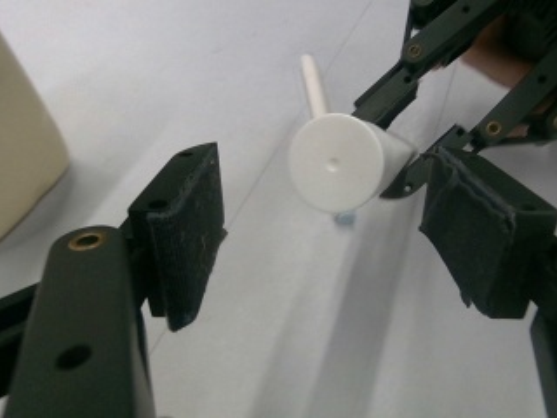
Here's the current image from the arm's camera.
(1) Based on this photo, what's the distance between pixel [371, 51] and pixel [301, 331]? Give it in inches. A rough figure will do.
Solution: 9 in.
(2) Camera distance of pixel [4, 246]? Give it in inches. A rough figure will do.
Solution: 8 in.
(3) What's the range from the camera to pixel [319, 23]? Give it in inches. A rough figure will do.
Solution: 13 in.
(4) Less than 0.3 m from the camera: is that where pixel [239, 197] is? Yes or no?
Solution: Yes.
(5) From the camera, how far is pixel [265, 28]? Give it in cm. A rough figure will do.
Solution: 32 cm.
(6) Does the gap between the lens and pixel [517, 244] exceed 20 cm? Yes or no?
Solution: No.
